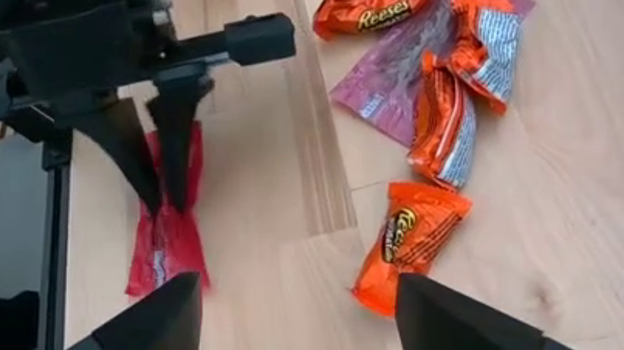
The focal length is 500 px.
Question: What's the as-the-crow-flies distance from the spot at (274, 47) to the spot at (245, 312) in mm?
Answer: approximately 142mm

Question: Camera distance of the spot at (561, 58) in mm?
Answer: approximately 287mm

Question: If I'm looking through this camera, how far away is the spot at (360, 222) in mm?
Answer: approximately 272mm

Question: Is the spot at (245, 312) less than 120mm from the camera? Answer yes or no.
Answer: no

